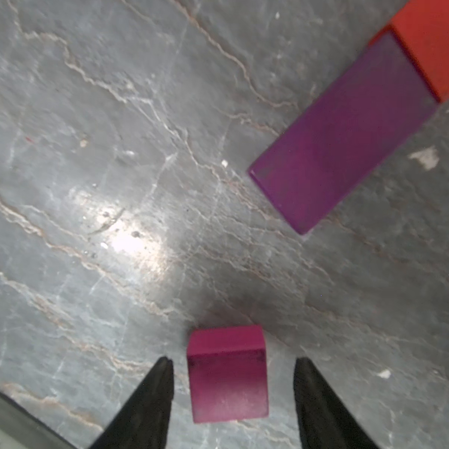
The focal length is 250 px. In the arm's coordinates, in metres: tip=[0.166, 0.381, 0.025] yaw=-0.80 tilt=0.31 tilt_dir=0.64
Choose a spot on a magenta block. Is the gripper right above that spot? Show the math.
Magenta block: at (228, 372)
Where the gripper would land: (241, 368)
Gap right in the image ~ -0.004 m
Gap up in the image ~ 0.000 m
Image right, in the arm's axes = (cos(yaw), sin(yaw)) = (cos(-0.80), sin(-0.80)) = (0.697, -0.717)
Image up, in the arm's axes = (-sin(yaw), cos(yaw)) = (0.717, 0.697)
Move = gap right * image right + gap up * image up = -0.004 * (0.697, -0.717) + 0.000 * (0.717, 0.697) = (-0.003, 0.003) m
Goal = tip + move = (0.166, 0.381) + (-0.003, 0.003) = (0.163, 0.384) m
Distance to move = sqrt((-0.003)**2 + 0.003**2) = 0.004 m
Lined up (within 0.02 m)? 0.004 < 0.02, so yes
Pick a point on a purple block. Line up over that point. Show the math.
Purple block: at (338, 131)
Where the gripper would land: (241, 368)
Gap right in the image ~ 0.031 m
Gap up in the image ~ 0.080 m
Image right, in the arm's axes = (cos(yaw), sin(yaw)) = (cos(-0.80), sin(-0.80)) = (0.697, -0.717)
Image up, in the arm's axes = (-sin(yaw), cos(yaw)) = (0.717, 0.697)
Move = gap right * image right + gap up * image up = 0.031 * (0.697, -0.717) + 0.080 * (0.717, 0.697) = (0.079, 0.034) m
Goal = tip + move = (0.166, 0.381) + (0.079, 0.034) = (0.245, 0.415) m
Distance to move = sqrt(0.079**2 + 0.034**2) = 0.086 m
Lined up already (within 0.02 m)? 0.086 >= 0.02, so no
